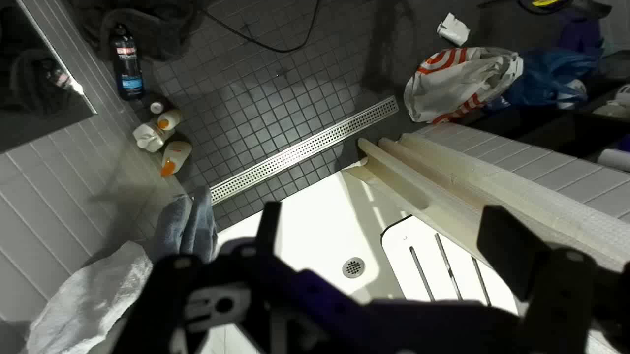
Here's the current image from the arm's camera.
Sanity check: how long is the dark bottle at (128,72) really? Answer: about 9.2 inches
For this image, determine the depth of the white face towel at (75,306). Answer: about 19.4 inches
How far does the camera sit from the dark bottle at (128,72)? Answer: about 43.2 inches
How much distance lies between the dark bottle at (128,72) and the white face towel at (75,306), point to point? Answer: about 32.2 inches
